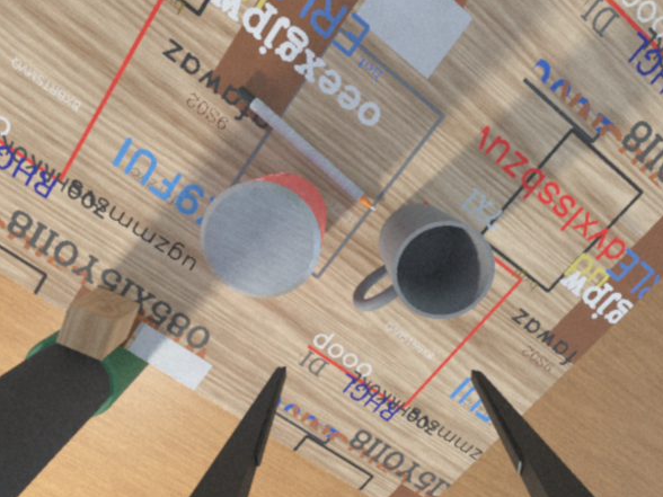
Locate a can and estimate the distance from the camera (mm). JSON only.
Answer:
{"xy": [264, 234], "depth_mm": 219}

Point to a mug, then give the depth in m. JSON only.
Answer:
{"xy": [430, 264], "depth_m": 0.331}

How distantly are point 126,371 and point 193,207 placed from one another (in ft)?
0.592

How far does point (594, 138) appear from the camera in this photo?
305 mm

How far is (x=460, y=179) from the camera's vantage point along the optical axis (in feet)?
1.036

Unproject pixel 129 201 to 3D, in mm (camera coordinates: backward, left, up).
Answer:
(-327, 178, 42)

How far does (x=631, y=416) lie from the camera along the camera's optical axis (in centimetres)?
139.0

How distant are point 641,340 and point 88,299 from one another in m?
1.701

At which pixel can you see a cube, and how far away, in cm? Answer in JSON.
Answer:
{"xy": [97, 322], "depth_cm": 31.3}

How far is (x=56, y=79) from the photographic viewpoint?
0.303m

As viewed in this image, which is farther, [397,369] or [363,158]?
[397,369]

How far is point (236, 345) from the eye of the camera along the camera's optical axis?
1.181 feet

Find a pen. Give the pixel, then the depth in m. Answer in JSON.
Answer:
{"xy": [302, 145], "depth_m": 0.302}

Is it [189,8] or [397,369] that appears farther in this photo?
[397,369]

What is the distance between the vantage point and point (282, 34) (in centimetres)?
29.1

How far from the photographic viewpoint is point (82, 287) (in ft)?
1.142

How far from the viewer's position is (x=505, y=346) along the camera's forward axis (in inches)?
13.98

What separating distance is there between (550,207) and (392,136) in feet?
0.512

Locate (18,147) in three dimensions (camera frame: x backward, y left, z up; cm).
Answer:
(-31.7, 26.6, 8.6)

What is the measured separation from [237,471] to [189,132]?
28.4cm
